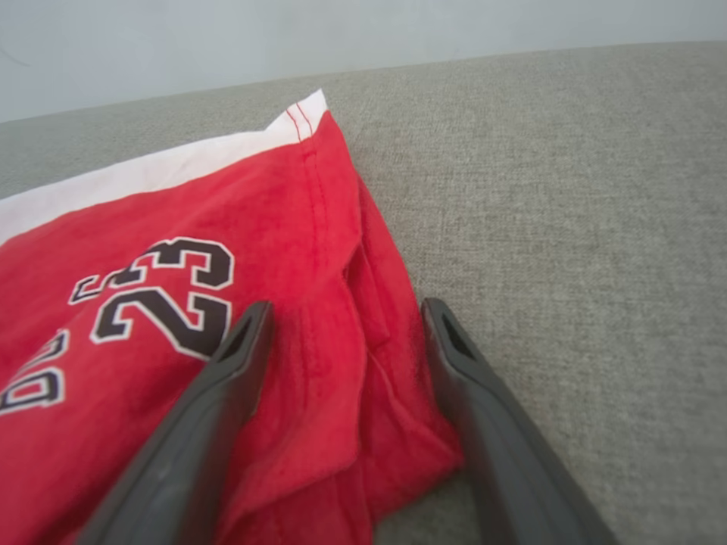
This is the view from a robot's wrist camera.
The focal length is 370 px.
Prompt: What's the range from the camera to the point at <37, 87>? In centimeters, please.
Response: 46.8

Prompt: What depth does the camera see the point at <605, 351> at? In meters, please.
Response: 0.074

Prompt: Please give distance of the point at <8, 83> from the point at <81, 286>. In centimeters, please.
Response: 56.6

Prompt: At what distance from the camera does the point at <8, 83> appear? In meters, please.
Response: 0.471

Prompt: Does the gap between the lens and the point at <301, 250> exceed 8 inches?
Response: No

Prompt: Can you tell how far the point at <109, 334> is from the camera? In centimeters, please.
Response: 8.5

